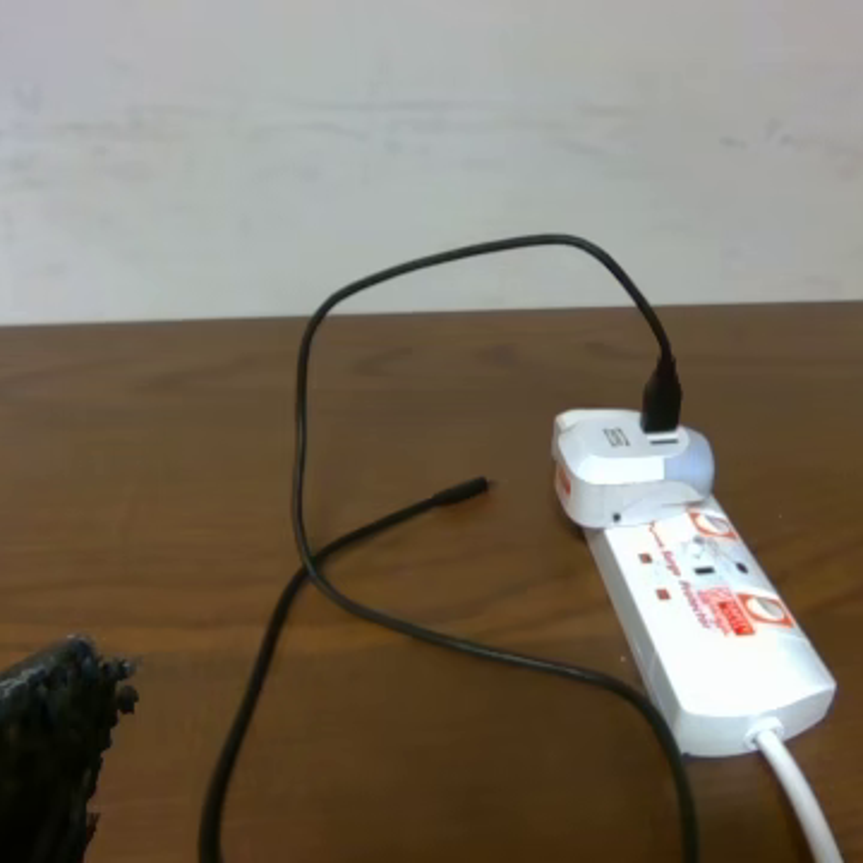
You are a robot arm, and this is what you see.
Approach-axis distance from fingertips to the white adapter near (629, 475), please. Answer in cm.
About 23.3 centimeters.
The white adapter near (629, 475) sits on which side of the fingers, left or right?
Right.
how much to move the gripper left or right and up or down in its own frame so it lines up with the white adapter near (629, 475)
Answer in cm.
Right 6.3 centimeters, then down 9.1 centimeters.
